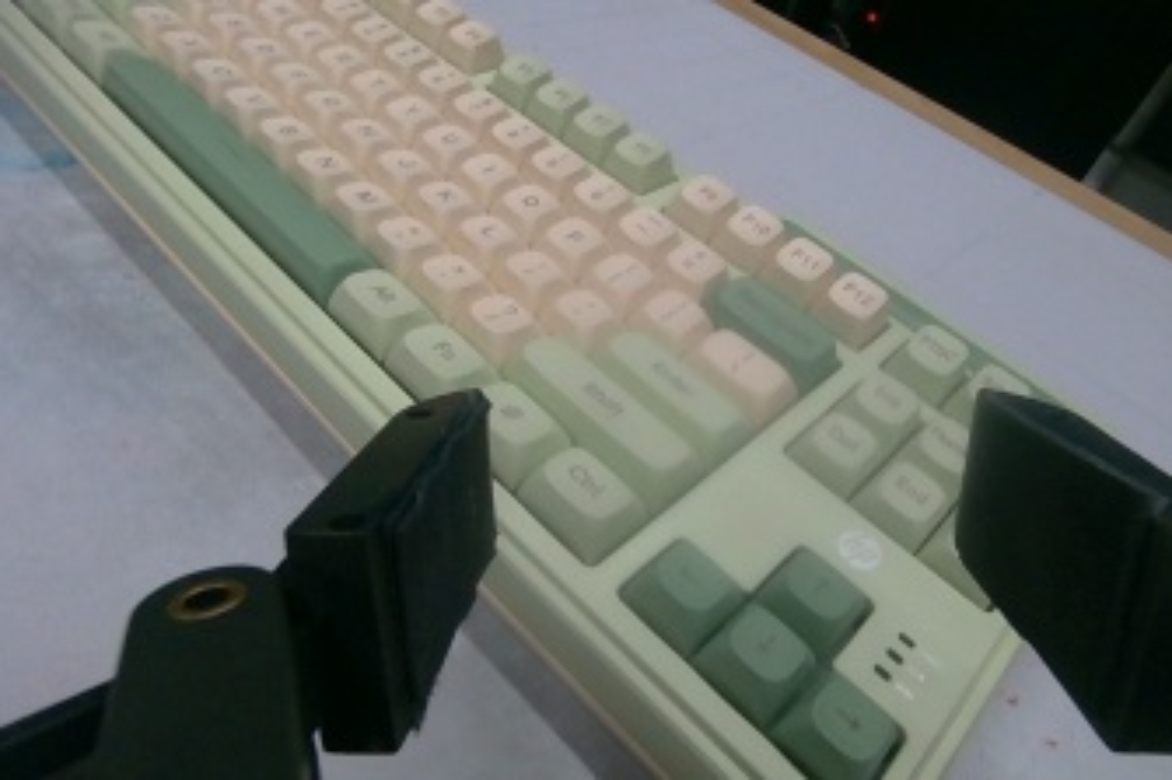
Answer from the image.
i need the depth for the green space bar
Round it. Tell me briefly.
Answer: The depth is 19cm.
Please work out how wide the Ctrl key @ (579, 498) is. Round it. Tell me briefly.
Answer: It measures about 2cm.
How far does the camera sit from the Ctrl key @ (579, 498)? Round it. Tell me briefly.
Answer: 15cm or so.
